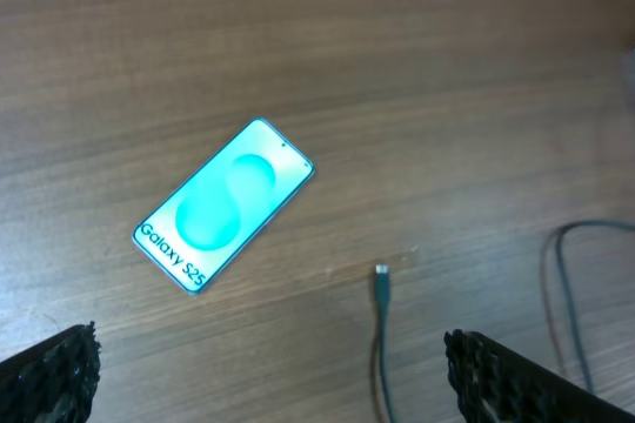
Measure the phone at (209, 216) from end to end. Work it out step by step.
True size ≈ 14.5 cm
Edges: (161, 267), (285, 138)
Apparent size = sqrt((285 - 161)^2 + (267 - 138)^2) = 179 px
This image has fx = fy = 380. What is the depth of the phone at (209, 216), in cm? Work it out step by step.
Distance = focal length * true size / apparent size = 380 * 14.5 / 179 = 30.8 cm
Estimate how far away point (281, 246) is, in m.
0.312
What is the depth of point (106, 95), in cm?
31.4
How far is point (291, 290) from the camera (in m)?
0.306
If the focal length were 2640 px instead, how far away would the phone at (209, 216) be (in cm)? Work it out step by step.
Distance = focal length * true size / apparent size = 2640 * 14.5 / 179 = 213.9 cm
